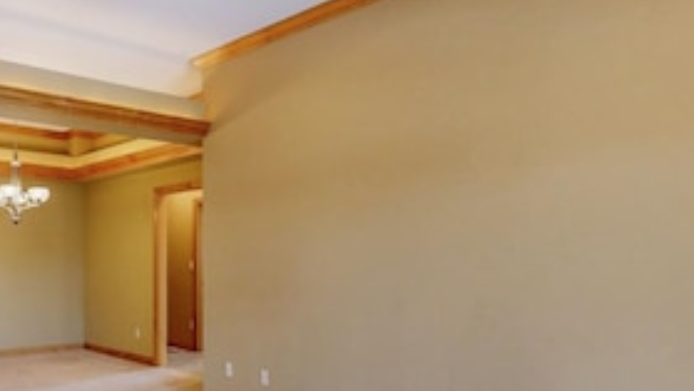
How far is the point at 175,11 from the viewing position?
14.0 feet

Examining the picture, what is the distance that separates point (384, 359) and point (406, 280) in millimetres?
526

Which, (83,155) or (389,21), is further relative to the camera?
(83,155)

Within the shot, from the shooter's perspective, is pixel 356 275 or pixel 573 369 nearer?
pixel 573 369

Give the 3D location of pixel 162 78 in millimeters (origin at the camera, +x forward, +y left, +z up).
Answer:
(5653, 1700, 1071)

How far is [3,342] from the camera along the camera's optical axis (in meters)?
7.03

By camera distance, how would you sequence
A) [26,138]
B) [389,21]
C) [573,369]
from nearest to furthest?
1. [573,369]
2. [389,21]
3. [26,138]

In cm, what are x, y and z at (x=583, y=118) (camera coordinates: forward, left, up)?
(351, -106, 35)

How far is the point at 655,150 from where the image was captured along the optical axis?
3318mm

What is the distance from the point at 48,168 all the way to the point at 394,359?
5.66m

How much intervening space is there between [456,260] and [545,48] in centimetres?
117

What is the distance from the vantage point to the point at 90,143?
776 centimetres

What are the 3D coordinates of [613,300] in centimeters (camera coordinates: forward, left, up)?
(337, -117, -51)

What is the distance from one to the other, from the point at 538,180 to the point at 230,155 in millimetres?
2391

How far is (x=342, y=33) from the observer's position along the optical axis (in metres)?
4.45

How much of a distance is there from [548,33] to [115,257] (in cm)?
582

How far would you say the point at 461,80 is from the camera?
390 centimetres

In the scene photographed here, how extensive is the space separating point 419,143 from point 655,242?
4.30ft

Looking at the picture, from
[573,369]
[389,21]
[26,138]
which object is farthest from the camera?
[26,138]

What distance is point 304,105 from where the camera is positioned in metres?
4.61

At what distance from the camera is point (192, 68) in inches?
213

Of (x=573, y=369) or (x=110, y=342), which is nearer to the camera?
(x=573, y=369)

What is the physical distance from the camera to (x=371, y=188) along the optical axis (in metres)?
4.23
